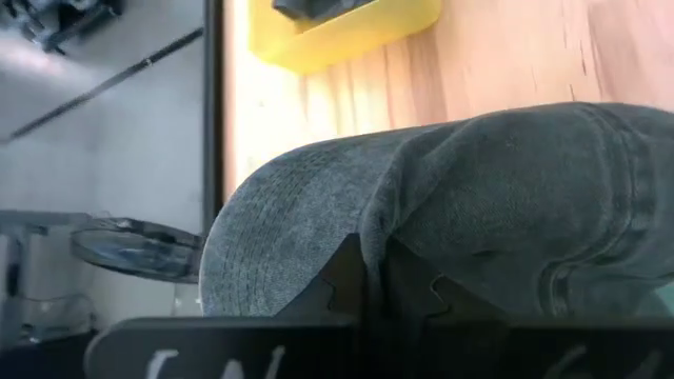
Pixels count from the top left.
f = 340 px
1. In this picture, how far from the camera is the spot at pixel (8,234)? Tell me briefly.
About 2166 mm from the camera.
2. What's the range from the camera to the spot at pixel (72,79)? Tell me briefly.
About 2992 mm.
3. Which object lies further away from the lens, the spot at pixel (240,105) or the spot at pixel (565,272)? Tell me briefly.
The spot at pixel (240,105) is the more distant one.
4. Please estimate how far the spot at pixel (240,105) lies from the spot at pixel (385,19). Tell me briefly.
I'd say 220 mm.
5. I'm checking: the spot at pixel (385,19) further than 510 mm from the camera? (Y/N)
N
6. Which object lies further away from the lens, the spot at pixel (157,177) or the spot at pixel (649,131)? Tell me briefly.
It's the spot at pixel (157,177).
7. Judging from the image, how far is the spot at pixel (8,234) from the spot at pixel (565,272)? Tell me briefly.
Close to 3014 mm.
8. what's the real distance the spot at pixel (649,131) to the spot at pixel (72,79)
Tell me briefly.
They're about 3924 mm apart.
